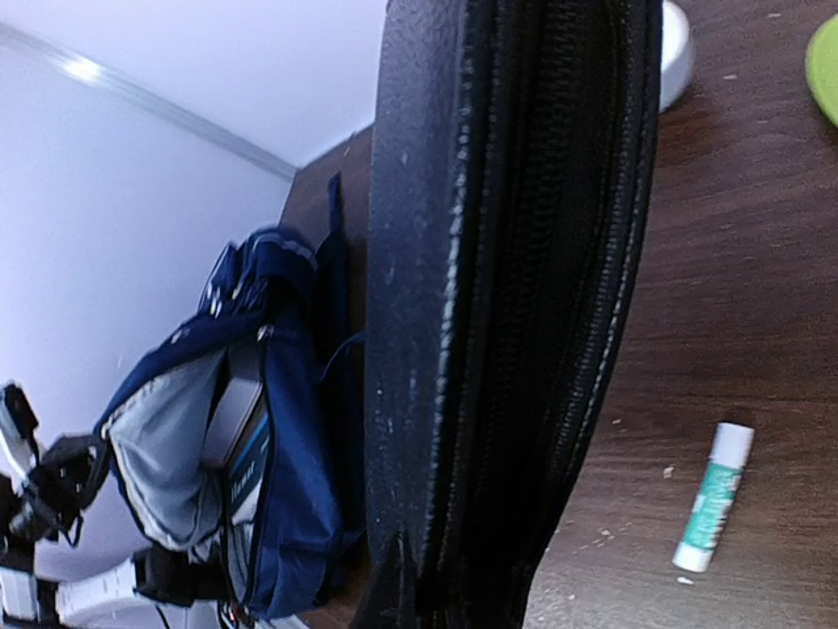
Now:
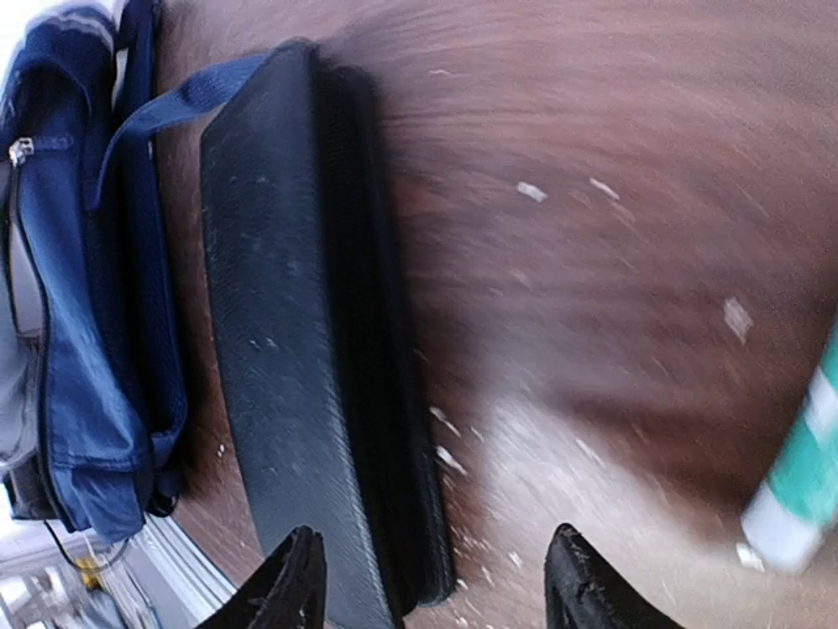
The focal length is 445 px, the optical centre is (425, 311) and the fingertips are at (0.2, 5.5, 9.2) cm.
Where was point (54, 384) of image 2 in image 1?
[273, 492]
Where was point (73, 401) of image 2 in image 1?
[289, 503]
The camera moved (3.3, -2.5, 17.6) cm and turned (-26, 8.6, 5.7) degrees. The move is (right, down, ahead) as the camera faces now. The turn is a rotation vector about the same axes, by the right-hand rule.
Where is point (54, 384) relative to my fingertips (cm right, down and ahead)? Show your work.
Match in image 1: (273, 492)
Lens distortion: too large to triangulate
Estimated depth ≈ 19.3 cm
Right of the camera ≈ -21.6 cm
Down from the camera ≈ 4.2 cm
Offset = (right, down, depth) - fingertips = (-21.6, 4.2, 19.3) - (0.2, 5.5, 9.2) = (-21.8, -1.3, 10.1) cm
Is that point where the fingertips would close? no
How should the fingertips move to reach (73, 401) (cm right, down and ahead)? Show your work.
Match in image 1: (289, 503)
Lens distortion: too large to triangulate
Estimated depth ≈ 19.8 cm
Right of the camera ≈ -20.4 cm
Down from the camera ≈ 5.2 cm
Offset = (right, down, depth) - fingertips = (-20.4, 5.2, 19.8) - (0.2, 5.5, 9.2) = (-20.6, -0.3, 10.6) cm
Is that point where the fingertips would close? no
